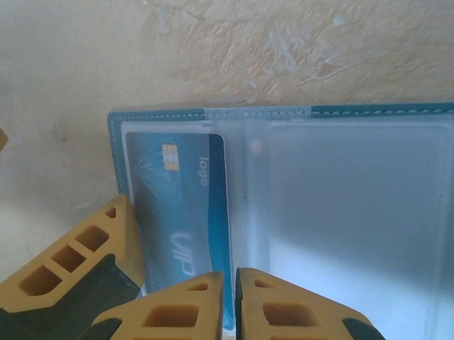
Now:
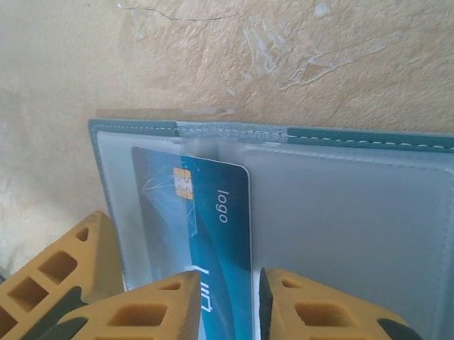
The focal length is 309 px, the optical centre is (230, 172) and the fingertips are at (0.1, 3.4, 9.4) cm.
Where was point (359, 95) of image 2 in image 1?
[365, 90]
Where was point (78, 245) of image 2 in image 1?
[108, 221]
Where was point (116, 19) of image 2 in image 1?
[139, 14]
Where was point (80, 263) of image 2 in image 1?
[112, 236]
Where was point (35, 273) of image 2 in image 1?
[73, 242]
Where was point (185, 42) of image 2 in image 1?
[211, 39]
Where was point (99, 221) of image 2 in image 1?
[125, 202]
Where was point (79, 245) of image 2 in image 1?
[109, 221]
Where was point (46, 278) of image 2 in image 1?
[83, 246]
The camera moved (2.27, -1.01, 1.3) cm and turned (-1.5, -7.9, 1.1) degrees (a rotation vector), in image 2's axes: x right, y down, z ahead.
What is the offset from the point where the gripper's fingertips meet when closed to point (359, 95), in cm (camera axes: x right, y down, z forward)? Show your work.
Same point in image 1: (365, 90)
Lens distortion: small
Without the rotation = (365, 90) rotated by (1.5, 7.9, -1.1) degrees = (419, 72)
Disparity in x = 419 - 359 = 60 px
Pixels from centre = 419 - 230 = 189 px
Depth = (focal length * move right - pixels from centre * move ahead) / disparity = (309 * 2.27 - 189 * 1.3) / 60 = (701.43 - 245.7) / 60 = 455.73 / 60 = 7.6 cm
Right of the camera = (x - centre x) * depth / focal length = (359 - 230) * 7.6 / 309 = 3.2 cm
Down from the camera = (y - centre y) * depth / focal length = (95 - 172) * 7.6 / 309 = -1.9 cm
From the fingertips = (right, down, depth) - fingertips = (3.2, -1.9, 7.6) - (0.1, 3.4, 9.4) = (3.1, -5.3, -1.8) cm
Would closing now pinch that exact spot? no
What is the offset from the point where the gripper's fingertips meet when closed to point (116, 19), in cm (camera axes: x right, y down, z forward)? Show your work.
Same point in image 1: (139, 14)
Lens distortion: small
Without the rotation = (139, 14) rotated by (1.5, 7.9, -1.1) degrees = (180, 10)
Disparity in x = 180 - 116 = 64 px
Pixels from centre = 180 - 230 = -50 px
Depth = (focal length * move right - pixels from centre * move ahead) / disparity = (309 * 2.27 - (-50) * 1.3) / 64 = (701.43 - (-65)) / 64 = 766.43 / 64 = 12.0 cm
Right of the camera = (x - centre x) * depth / focal length = (116 - 230) * 12.0 / 309 = -4.4 cm
Down from the camera = (y - centre y) * depth / focal length = (19 - 172) * 12.0 / 309 = -5.9 cm
From the fingertips = (right, down, depth) - fingertips = (-4.4, -5.9, 12.0) - (0.1, 3.4, 9.4) = (-4.5, -9.3, 2.6) cm
Would closing now pinch that exact spot? no
